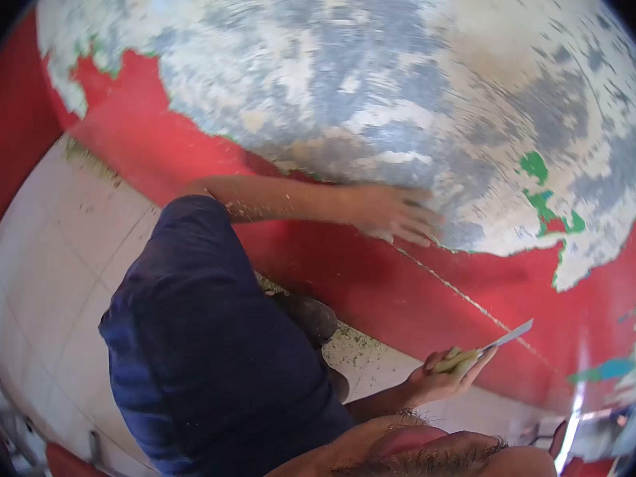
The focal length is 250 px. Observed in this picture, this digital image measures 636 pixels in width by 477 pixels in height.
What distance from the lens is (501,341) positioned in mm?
267

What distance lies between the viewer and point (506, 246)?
0.311 m

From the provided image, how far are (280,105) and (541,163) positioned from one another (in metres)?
0.359

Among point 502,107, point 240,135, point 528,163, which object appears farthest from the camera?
point 240,135

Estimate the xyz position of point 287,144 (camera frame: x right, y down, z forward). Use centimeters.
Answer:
(-4.9, -15.3, 37.5)

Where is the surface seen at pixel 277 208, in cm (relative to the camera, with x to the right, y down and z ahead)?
(-5.7, -4.3, 34.5)

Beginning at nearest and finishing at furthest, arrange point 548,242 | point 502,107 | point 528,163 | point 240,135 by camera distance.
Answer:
point 502,107 → point 528,163 → point 548,242 → point 240,135

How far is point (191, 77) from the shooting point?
0.318 m

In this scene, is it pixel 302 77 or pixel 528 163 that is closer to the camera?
pixel 528 163

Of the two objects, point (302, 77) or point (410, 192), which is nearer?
point (302, 77)

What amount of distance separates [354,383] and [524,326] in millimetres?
805

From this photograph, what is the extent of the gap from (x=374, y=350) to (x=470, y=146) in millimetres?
945

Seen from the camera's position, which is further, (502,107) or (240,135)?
(240,135)

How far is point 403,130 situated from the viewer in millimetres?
270

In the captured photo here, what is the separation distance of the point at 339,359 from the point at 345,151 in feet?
2.776

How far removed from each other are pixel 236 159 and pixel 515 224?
1.704 feet

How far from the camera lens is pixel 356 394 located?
832mm

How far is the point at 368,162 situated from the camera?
0.336m

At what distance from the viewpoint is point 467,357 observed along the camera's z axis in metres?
0.283

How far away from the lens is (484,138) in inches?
8.67

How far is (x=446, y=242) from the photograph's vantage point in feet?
1.243

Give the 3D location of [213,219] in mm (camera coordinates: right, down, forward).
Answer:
(-116, -22, 256)

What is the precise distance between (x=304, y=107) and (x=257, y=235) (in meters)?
0.666
